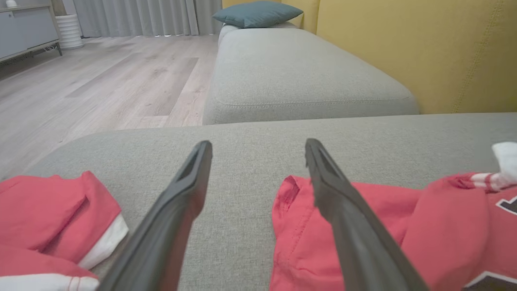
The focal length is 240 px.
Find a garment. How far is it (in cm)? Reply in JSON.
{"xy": [478, 231], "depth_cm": 15.1}
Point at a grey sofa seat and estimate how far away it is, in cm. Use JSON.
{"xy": [394, 150], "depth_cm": 31.0}
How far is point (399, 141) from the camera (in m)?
0.33
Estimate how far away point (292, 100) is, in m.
0.57
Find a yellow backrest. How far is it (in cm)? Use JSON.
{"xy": [452, 19], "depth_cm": 54.4}
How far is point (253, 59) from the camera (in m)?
0.79
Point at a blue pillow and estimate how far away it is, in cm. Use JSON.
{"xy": [260, 13], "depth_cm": 155.6}
